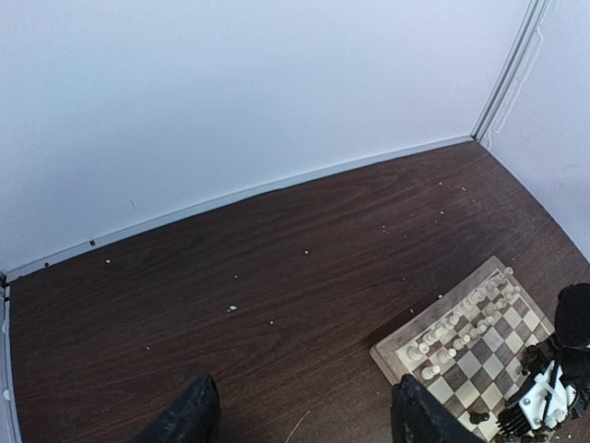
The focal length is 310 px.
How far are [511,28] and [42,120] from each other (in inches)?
36.01

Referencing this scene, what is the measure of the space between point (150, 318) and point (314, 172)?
381 millimetres

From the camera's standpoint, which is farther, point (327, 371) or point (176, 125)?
point (176, 125)

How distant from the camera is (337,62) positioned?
0.431 meters

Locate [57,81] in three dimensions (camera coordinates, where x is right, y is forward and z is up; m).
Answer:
(-0.283, 0.253, 0.172)

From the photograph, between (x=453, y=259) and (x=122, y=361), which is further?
(x=453, y=259)

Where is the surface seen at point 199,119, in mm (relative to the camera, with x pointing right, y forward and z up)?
(-144, 399, 155)

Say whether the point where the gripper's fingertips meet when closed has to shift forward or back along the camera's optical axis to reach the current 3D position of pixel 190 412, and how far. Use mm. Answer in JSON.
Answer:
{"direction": "back", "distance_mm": 25}

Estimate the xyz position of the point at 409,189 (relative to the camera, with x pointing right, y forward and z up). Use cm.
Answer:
(20.8, 57.9, 8.1)

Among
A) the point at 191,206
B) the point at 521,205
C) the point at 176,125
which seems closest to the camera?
the point at 176,125

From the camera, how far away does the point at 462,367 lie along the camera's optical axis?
0.347 metres

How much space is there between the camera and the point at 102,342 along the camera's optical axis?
33.9 centimetres

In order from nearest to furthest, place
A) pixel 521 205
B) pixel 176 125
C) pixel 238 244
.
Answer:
pixel 176 125, pixel 238 244, pixel 521 205

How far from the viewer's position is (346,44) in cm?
41.1

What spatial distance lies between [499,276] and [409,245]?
165mm

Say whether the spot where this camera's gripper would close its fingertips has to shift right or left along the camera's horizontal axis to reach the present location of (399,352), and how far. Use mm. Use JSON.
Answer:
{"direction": "right", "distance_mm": 120}

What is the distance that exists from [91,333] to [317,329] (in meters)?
0.312

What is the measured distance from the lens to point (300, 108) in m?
0.468

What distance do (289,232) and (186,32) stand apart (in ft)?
1.056

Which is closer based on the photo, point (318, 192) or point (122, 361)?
point (122, 361)

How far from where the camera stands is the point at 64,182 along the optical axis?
13.70 inches

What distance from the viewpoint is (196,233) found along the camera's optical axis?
0.465 metres

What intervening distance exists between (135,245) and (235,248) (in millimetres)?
162

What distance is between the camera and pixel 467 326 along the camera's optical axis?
1.261 ft

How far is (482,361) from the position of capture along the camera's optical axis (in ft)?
1.157

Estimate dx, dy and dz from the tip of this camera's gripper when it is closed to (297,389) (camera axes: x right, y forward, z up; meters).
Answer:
(-0.008, 0.249, -0.137)

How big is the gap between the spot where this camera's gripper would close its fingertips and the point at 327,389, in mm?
290
